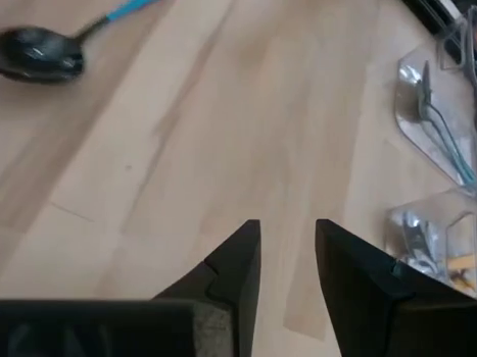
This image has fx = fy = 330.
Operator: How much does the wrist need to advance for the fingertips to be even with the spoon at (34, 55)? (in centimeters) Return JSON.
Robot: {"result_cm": 9.7}
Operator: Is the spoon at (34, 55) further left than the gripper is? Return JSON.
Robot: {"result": true}
